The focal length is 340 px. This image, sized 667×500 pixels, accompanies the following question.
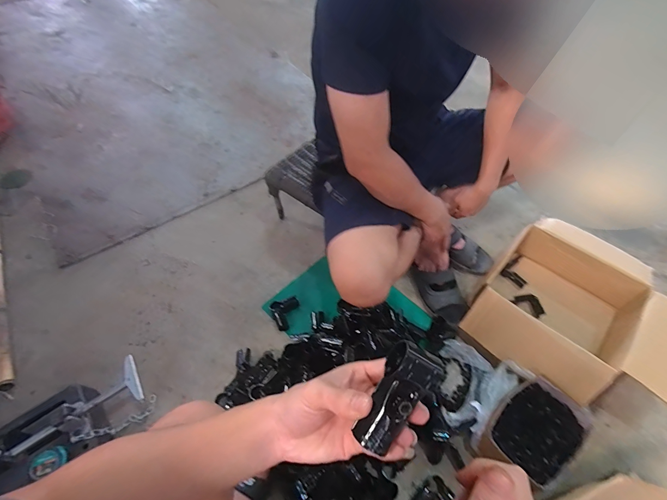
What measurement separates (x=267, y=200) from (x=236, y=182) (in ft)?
0.52

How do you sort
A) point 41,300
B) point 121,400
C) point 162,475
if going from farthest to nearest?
point 41,300 > point 121,400 > point 162,475

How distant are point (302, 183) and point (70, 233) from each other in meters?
0.77

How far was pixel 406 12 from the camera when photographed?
549mm

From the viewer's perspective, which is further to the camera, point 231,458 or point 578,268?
point 578,268

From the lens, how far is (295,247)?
3.460ft

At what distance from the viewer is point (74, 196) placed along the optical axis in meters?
1.16

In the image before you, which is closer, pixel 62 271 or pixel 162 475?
pixel 162 475

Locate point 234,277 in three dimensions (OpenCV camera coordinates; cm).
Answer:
(-29.5, 8.2, 100.3)

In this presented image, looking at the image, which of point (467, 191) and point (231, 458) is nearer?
point (231, 458)

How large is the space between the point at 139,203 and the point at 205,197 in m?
0.21

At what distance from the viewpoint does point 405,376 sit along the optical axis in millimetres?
247

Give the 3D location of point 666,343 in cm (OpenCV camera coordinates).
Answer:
(74.8, 21.0, 75.5)

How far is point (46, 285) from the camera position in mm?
947

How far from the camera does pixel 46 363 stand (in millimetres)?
843

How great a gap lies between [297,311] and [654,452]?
0.88m

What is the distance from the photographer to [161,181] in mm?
1212

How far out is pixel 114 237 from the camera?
1.06 meters

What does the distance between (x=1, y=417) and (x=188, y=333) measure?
0.43 meters

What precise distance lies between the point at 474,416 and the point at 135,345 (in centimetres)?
83.9

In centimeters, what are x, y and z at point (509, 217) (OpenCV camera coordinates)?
(59.4, -11.0, 113.5)

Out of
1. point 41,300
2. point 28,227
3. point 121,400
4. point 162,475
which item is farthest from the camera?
point 28,227

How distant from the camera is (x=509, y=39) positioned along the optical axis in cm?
54.5
